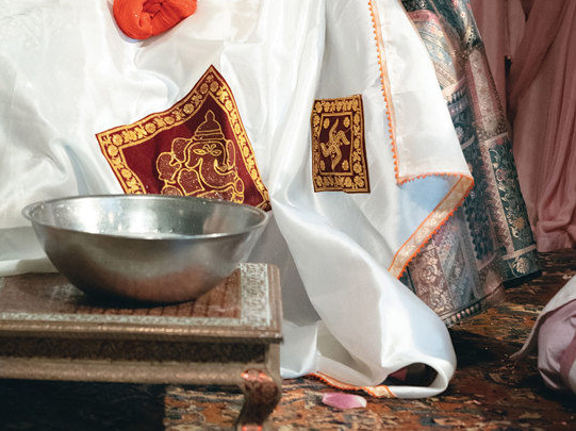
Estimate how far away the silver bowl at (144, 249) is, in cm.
425.8
